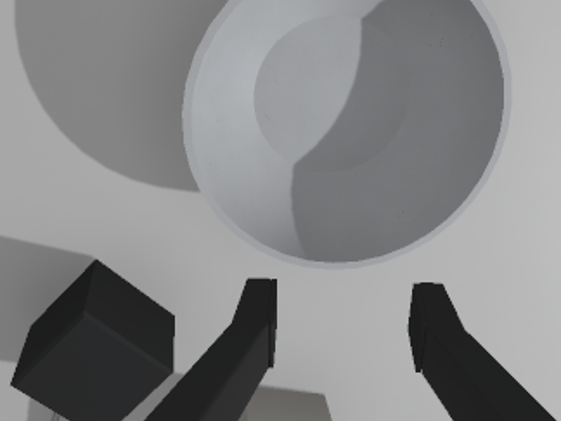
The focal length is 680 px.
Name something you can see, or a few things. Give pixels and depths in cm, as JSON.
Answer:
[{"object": "bowl", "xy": [347, 104], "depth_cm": 27.3}, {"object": "block", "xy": [97, 350], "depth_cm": 25.8}]

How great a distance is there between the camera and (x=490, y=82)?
0.249 metres

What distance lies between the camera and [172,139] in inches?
10.77

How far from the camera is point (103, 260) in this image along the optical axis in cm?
29.1

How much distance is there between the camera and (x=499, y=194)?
30.4 cm

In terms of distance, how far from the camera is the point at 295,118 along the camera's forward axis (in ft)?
0.894

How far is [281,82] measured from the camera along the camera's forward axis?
0.266 meters

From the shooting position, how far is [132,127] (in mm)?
269

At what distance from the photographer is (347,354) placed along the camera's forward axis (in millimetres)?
328
